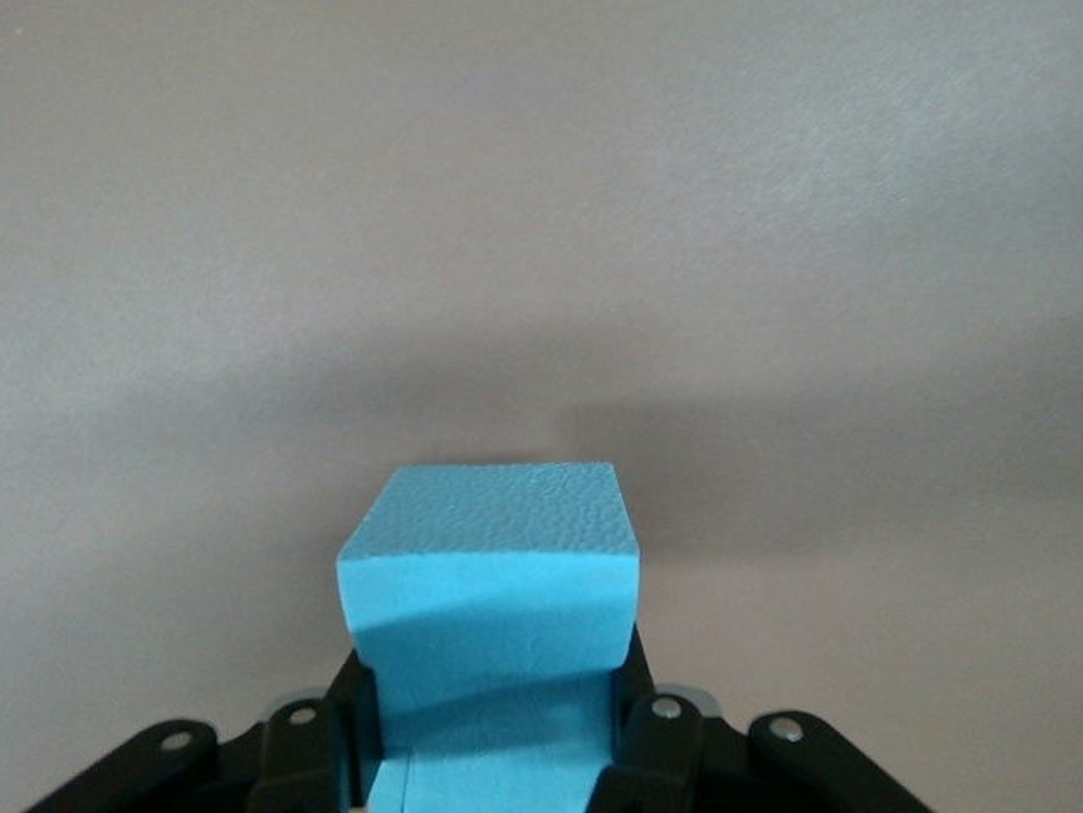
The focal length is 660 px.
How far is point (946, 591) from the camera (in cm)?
24.1
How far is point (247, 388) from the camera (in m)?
0.25
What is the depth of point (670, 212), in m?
0.22
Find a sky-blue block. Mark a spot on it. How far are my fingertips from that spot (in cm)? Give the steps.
Where the fingertips would meet: pixel (502, 647), depth ≈ 16.4 cm
Sky-blue block: pixel (491, 576), depth ≈ 12.0 cm
Forward = object depth − fingertip depth = 12.0 − 16.4 = -4.4 cm
Right of the fingertips ≈ 0.1 cm
Down from the fingertips ≈ -2.9 cm
Total distance = √(forward² + right² + down²) = √((-4.4)² + 0.1² + (-2.9)²) = 5.3 cm
